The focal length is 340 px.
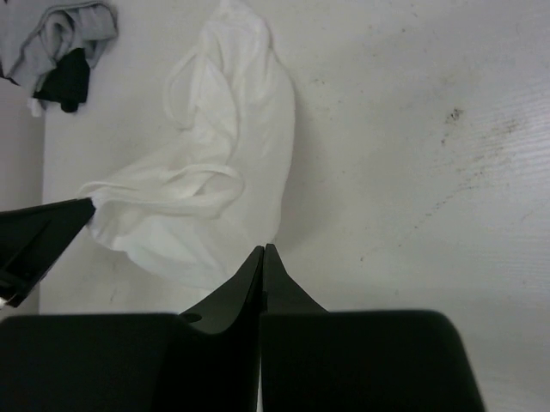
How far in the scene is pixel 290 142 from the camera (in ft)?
0.934

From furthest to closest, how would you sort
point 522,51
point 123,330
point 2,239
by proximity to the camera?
point 2,239, point 522,51, point 123,330

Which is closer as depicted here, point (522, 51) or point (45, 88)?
point (522, 51)

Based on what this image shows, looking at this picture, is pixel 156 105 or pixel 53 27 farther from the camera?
pixel 53 27

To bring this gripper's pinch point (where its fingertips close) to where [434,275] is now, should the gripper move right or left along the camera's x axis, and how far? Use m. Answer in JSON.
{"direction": "right", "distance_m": 0.110}

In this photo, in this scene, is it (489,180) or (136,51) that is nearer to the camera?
(489,180)

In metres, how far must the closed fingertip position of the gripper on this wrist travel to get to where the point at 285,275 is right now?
0.042

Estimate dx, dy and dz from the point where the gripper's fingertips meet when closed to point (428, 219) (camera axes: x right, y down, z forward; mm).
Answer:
(107, -12, 78)

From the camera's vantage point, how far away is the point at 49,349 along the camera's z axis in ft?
0.105

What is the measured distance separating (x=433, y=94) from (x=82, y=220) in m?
0.286

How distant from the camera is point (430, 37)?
230 mm

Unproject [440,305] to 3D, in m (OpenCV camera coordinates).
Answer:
(0.107, 0.064, 0.220)

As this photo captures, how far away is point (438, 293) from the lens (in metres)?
0.221

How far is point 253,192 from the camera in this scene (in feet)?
0.914

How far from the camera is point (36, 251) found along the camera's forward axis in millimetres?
264

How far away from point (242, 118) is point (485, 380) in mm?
264

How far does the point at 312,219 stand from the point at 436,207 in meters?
0.097

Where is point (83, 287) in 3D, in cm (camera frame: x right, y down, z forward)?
(-30.3, 12.4, 52.7)

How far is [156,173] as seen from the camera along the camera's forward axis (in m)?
0.310

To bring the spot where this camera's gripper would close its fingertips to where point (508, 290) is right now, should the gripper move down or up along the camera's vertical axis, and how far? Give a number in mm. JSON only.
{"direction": "down", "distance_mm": 29}

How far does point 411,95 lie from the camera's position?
237 millimetres

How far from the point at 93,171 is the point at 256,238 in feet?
1.254

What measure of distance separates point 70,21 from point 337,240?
52.3 centimetres

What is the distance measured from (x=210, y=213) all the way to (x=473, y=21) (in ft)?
0.757

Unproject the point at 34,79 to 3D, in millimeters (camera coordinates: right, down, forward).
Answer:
(-410, -220, 566)

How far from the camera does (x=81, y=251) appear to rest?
540 mm

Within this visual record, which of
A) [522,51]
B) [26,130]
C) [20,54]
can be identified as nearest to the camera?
[522,51]
